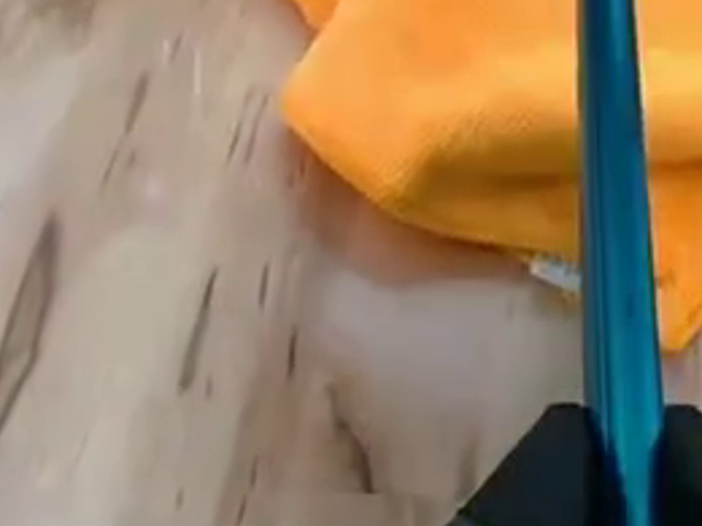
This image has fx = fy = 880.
(1) How far does the spot at column 403, row 378 lie from the point of view of this shot? (in mm)
Solution: 223 mm.
(2) I want to know how far the spot at column 166, row 6 is from the camera. (in mm)
Solution: 308 mm.
(3) how far between the spot at column 176, row 281 and the spot at column 166, row 6
(in mm)
Solution: 111 mm.
(4) dist the spot at column 187, row 354 to the spot at column 395, row 405? (in mm)
Solution: 53 mm.
(5) How far away from the viewer does the spot at column 187, row 354 sit? (in mm)
Solution: 229 mm.
